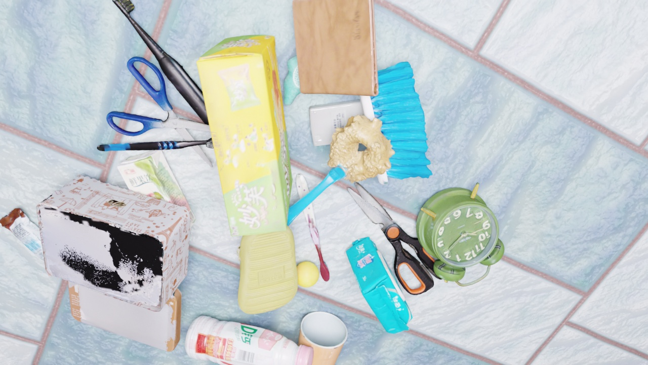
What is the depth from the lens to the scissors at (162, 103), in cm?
61.1
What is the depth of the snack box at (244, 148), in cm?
56.8
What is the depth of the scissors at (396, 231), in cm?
72.6
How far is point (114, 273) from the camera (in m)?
0.62
